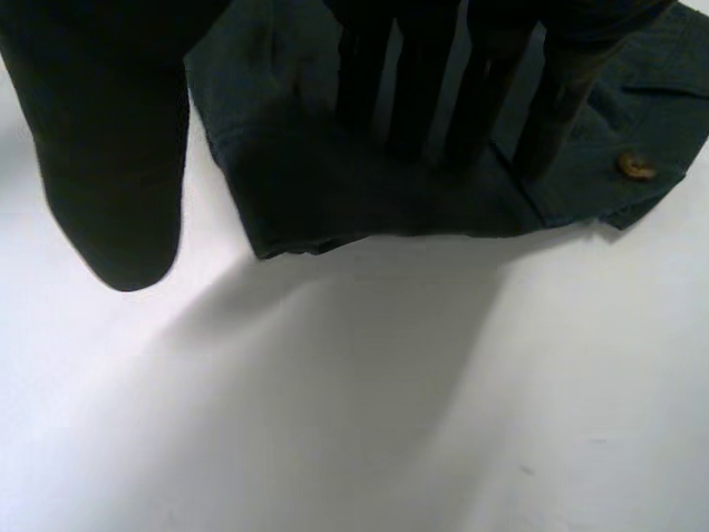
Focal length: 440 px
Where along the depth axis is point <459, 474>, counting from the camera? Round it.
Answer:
approx. 27 centimeters
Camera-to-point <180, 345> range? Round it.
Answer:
approx. 29 centimeters
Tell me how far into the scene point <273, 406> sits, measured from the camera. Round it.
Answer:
approx. 28 centimeters
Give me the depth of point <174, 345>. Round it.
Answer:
approx. 29 centimeters
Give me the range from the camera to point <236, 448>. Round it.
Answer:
approx. 27 centimeters
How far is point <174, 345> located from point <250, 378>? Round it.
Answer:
approx. 6 centimeters
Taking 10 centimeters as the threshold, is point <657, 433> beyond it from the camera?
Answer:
yes
